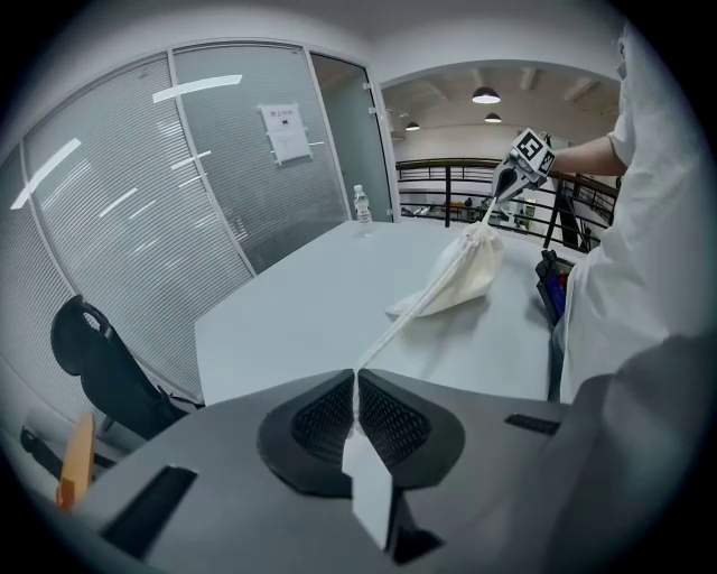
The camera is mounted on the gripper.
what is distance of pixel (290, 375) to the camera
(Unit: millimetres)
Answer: Roughly 318 millimetres.
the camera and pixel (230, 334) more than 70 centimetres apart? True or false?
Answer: False.
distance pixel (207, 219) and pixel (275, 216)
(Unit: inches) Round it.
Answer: ~19 inches
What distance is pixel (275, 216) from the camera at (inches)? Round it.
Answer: I'd estimate 46 inches.
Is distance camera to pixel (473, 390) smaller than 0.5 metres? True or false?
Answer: True.
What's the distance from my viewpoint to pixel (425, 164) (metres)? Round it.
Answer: Roughly 1.84 metres from the viewpoint.
